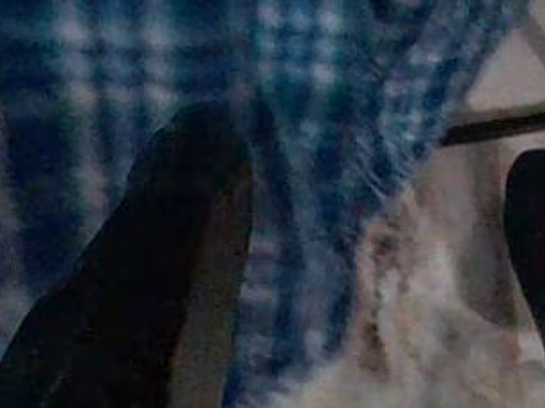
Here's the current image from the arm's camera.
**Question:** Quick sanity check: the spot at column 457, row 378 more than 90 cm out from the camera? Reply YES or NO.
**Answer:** NO

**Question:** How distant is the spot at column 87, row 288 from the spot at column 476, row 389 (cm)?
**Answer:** 69.6 cm

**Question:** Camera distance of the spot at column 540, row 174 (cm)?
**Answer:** 8.9 cm

